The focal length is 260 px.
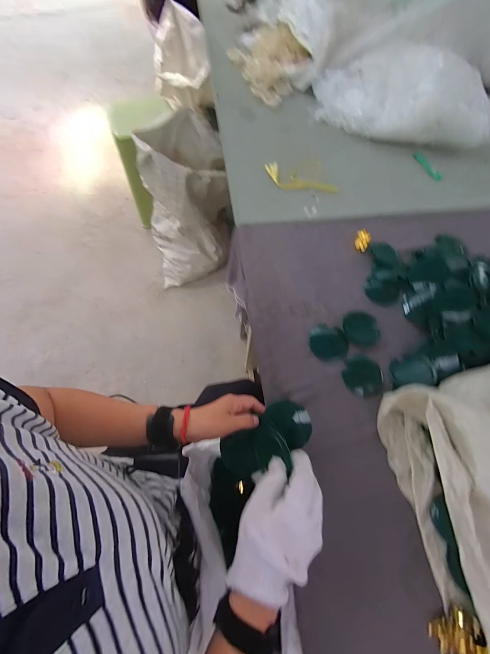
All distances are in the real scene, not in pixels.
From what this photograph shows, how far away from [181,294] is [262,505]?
1.086 meters

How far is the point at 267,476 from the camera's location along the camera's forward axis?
31.7cm

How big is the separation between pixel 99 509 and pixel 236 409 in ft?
0.677

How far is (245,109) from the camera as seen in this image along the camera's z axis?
94.2 cm

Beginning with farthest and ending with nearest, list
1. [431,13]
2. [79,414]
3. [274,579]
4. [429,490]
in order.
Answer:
1. [431,13]
2. [429,490]
3. [79,414]
4. [274,579]

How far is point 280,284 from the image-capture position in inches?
21.62

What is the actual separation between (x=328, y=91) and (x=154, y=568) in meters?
1.168

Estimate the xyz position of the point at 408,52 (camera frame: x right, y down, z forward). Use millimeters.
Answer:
(441, -741, 707)

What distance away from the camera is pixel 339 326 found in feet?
1.716

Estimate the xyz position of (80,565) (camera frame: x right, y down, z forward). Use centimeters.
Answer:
(-12.7, 18.4, 20.2)

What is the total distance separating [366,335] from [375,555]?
367 millimetres

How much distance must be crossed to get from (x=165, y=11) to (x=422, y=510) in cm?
226.4

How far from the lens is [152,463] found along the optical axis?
0.362 meters

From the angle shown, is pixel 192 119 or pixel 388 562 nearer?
pixel 388 562

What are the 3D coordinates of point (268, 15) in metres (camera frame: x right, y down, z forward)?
(0.090, -1.220, 1.026)

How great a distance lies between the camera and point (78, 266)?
1488mm

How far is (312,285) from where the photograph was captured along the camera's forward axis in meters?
0.557

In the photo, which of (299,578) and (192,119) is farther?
(192,119)

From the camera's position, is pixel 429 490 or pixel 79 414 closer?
pixel 79 414

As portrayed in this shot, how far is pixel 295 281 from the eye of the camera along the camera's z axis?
55.9 centimetres

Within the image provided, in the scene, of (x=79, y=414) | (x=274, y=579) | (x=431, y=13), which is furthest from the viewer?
(x=431, y=13)

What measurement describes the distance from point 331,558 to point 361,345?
1.227ft

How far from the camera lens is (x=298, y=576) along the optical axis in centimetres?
27.3
